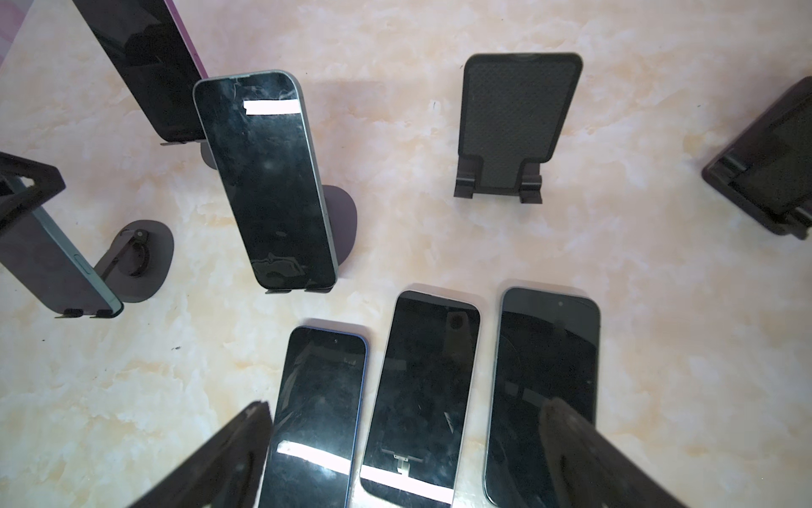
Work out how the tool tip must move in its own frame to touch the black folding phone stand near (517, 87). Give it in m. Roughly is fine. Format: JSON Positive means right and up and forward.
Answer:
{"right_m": 0.07, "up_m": 0.09, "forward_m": 0.14}
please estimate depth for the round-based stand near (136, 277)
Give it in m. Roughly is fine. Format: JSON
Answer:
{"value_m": 0.29}
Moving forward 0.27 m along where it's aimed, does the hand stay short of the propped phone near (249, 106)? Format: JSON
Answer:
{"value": false}
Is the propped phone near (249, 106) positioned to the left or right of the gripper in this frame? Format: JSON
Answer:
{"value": "left"}
